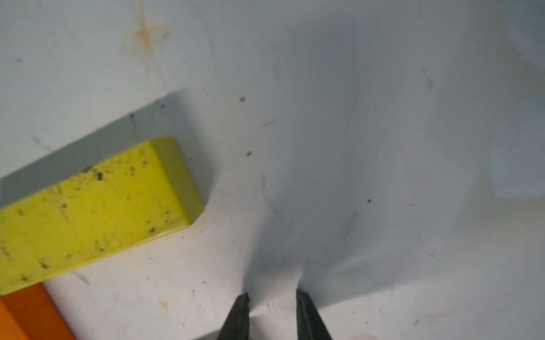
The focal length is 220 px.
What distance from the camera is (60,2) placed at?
0.075 meters

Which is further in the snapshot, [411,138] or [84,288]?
[84,288]

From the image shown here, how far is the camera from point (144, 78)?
79mm

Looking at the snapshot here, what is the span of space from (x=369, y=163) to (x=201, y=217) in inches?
2.63

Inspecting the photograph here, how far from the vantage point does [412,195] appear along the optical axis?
82 mm

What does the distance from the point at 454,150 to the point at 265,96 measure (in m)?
0.067

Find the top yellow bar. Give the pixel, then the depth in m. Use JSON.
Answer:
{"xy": [85, 212], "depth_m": 0.076}

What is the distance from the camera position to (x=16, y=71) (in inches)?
3.18

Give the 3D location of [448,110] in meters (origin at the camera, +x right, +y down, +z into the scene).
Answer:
(0.058, -0.018, 0.076)

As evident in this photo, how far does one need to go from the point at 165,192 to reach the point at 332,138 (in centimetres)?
6.0

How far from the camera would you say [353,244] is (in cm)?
8.7

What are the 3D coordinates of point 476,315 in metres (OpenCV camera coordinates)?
(0.084, 0.056, 0.091)

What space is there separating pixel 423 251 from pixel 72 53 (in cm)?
14.6

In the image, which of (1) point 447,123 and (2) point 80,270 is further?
(2) point 80,270

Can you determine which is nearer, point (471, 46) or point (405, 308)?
point (471, 46)

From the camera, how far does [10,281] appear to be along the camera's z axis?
0.083 metres

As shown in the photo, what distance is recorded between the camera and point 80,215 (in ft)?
0.251

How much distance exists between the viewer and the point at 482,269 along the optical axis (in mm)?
86
